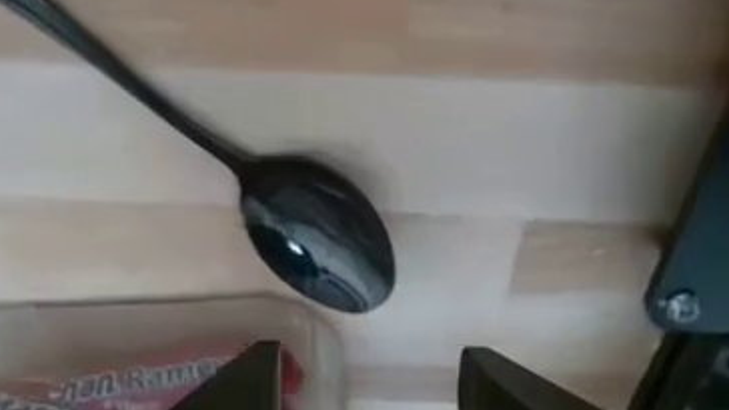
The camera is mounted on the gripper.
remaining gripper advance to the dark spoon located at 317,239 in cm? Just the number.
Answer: 7.8
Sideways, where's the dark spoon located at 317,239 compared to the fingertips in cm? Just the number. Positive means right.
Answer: -1.0
